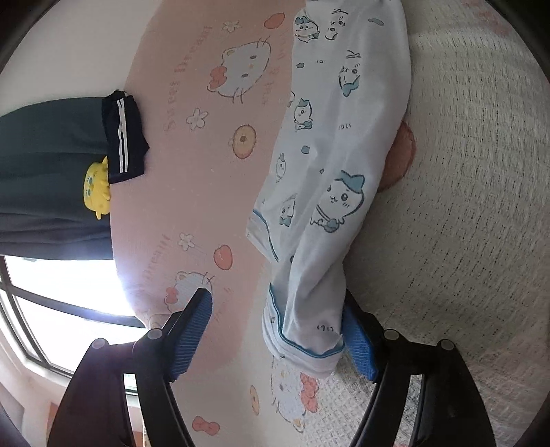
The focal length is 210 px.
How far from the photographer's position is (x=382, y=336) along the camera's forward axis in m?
0.07

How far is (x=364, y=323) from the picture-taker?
8.4 cm

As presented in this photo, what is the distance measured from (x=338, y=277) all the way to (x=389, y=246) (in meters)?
0.04

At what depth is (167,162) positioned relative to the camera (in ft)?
1.44

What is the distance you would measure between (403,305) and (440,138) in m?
0.09

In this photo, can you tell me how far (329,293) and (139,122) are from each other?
0.57 metres

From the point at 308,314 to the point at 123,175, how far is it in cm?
55.5

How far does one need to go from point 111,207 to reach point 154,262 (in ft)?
0.63

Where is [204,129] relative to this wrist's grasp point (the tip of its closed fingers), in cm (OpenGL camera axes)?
(-15.0, 26.0, -27.6)

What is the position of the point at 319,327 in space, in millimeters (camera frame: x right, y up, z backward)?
(24, -49, -99)

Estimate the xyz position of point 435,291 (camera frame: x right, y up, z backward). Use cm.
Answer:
(7.9, -2.9, -7.8)

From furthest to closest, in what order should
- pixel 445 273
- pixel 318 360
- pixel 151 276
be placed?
pixel 151 276, pixel 318 360, pixel 445 273

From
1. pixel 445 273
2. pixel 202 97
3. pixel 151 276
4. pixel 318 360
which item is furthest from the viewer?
pixel 151 276

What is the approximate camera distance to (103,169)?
17.20 inches

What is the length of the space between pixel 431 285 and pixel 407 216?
0.133 ft

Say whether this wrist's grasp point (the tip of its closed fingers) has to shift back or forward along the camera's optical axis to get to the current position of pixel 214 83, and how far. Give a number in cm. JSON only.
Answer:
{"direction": "forward", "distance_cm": 24.0}

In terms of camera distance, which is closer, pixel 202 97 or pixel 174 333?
pixel 174 333

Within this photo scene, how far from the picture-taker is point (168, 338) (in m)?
0.07

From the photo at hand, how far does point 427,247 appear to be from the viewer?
0.284 feet

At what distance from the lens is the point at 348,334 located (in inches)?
3.66

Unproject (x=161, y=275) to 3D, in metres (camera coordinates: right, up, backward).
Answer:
(-0.302, -0.117, -0.513)

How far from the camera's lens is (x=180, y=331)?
0.260ft

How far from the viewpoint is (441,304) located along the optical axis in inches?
2.87

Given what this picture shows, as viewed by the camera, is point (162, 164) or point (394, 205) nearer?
point (394, 205)

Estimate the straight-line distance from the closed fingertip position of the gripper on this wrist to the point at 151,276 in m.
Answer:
0.51

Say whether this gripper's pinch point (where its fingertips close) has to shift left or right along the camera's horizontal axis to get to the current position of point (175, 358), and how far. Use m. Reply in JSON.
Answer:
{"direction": "left", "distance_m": 0.038}

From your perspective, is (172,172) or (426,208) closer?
(426,208)
